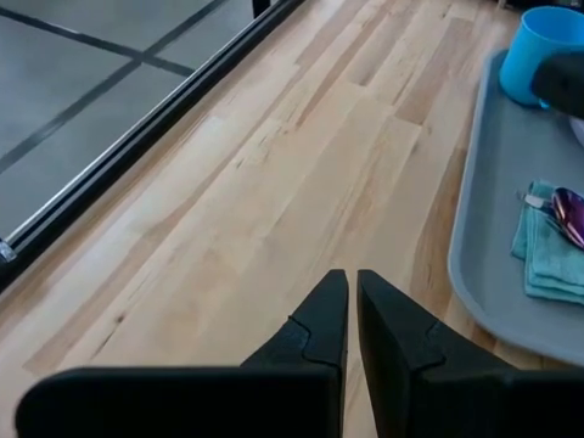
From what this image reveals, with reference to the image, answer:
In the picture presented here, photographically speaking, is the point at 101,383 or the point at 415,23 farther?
the point at 415,23

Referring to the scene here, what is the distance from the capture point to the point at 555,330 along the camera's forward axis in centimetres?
30.7

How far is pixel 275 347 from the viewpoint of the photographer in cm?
6.5

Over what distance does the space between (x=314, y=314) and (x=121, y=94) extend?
2.162 metres

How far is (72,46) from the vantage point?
7.336ft

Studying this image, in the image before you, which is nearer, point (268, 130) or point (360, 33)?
point (268, 130)

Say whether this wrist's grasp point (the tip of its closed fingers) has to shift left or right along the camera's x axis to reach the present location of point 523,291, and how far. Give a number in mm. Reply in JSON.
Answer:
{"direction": "right", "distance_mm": 186}

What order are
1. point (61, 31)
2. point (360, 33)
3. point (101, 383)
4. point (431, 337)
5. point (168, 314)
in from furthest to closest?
point (61, 31) > point (360, 33) > point (168, 314) > point (431, 337) > point (101, 383)

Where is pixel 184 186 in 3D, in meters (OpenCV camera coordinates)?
(-0.114, -0.034, 0.430)

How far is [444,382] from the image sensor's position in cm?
4.9

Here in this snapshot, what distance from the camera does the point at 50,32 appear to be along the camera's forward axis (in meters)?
2.335

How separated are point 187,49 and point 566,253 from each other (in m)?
2.230

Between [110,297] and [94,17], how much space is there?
2.622 meters

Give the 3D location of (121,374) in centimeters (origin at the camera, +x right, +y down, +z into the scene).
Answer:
(-1.5, 1.4, 3.7)

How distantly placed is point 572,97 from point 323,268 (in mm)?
229

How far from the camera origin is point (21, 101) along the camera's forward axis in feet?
6.478

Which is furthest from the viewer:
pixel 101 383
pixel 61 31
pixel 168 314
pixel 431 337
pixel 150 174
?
pixel 61 31

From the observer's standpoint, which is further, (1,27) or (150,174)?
(1,27)

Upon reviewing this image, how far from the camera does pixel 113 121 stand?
6.105 feet

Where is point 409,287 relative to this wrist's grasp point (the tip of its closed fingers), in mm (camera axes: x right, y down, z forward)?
(87, 41, 237)

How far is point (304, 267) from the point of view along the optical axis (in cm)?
36.4

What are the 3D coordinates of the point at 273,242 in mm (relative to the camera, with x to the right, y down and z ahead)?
(-17, 23, 382)

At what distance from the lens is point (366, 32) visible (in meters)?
0.610

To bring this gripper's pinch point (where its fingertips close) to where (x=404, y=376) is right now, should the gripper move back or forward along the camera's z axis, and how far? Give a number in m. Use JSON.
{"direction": "back", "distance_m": 0.046}

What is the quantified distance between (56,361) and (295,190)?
0.258 m

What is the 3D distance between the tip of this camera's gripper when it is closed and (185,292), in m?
0.275

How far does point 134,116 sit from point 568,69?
1912 millimetres
